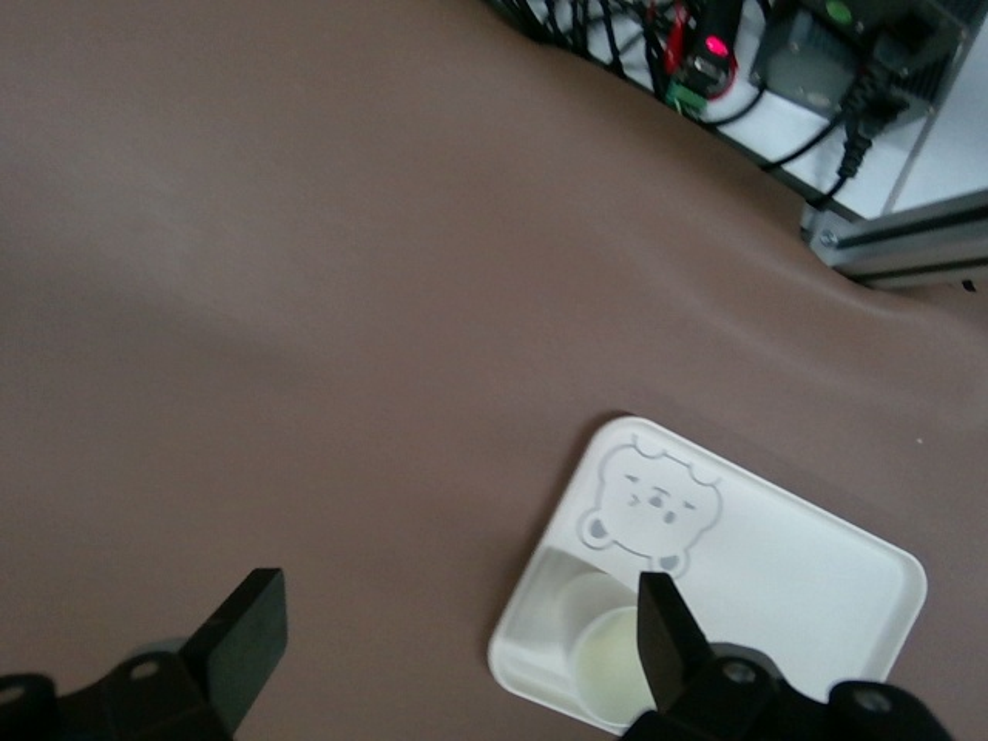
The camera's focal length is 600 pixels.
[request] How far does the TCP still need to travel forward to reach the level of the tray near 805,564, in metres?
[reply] Looks like 0.293 meters.
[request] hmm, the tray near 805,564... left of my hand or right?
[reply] Right, as far as I can tell.
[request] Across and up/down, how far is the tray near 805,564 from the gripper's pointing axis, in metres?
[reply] It's 0.250 meters right and 0.111 meters down in the gripper's frame.
